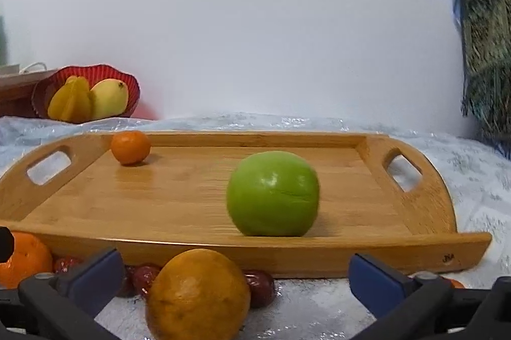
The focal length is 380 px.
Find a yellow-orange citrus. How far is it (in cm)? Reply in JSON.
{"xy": [197, 301], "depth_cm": 14.5}
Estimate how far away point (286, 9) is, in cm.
72.2
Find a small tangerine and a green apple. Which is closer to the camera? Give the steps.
Small tangerine: at (130, 147), depth ≈ 37.0 cm
Green apple: at (273, 192), depth ≈ 20.7 cm
Compare the depths: 20.7 < 37.0
Closer: green apple
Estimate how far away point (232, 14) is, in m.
0.738
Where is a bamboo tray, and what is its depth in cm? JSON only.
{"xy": [191, 239], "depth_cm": 20.6}
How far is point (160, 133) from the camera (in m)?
0.441
